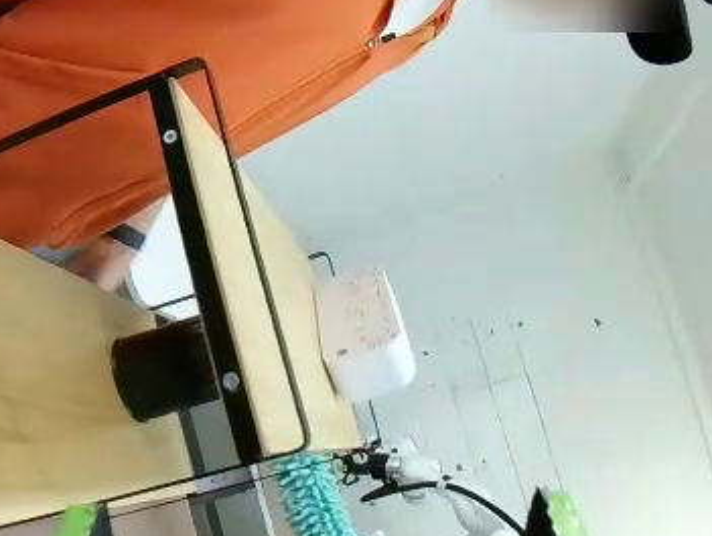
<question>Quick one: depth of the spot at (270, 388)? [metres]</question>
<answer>0.35</answer>
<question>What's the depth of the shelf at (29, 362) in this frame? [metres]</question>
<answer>0.48</answer>
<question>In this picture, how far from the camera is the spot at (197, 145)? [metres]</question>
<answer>0.38</answer>
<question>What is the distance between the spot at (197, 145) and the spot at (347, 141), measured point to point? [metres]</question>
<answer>3.00</answer>
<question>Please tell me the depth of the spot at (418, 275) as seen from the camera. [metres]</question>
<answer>3.93</answer>
